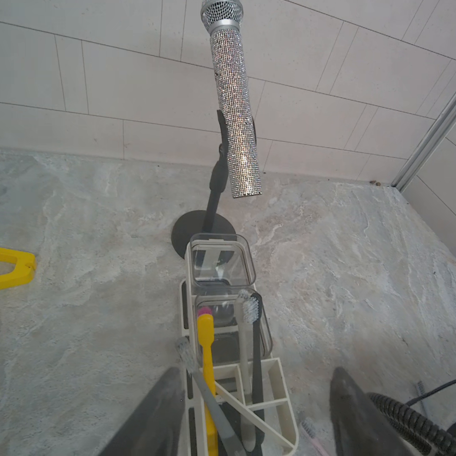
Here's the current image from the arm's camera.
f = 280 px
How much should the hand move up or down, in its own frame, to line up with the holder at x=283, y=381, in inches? down: 6.1
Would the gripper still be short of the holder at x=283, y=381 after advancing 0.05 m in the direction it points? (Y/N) Y
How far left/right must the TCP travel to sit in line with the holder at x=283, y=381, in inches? right: 1.0
